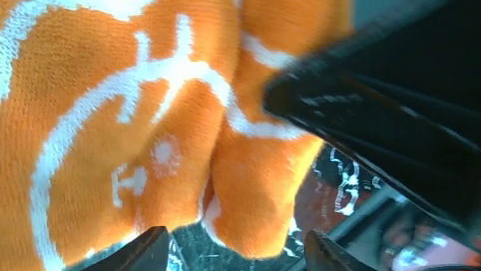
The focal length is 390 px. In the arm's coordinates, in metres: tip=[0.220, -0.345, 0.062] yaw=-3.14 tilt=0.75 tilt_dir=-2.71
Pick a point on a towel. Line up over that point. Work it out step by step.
Towel: pixel (94, 76)
Spot straight below the gripper: (195, 208)
Offset right in the picture ~ -0.029 m
Offset up in the picture ~ 0.060 m
Picture right, in the arm's axes = (cos(yaw), sin(yaw)) = (cos(-3.14), sin(-3.14)) = (-1.000, -0.002)
Picture up, in the arm's axes = (-sin(yaw), cos(yaw)) = (0.002, -1.000)
Move = offset right * picture right + offset up * picture up = -0.029 * (-1.000, -0.002) + 0.060 * (0.002, -1.000) = (0.029, -0.060) m
Target = tip + move = (0.220, -0.345) + (0.029, -0.060) = (0.249, -0.405) m
Length of the move = sqrt(0.029**2 + (-0.060)**2) = 0.067 m
Lined up to begin with (within 0.02 m)? 0.067 >= 0.02, so no
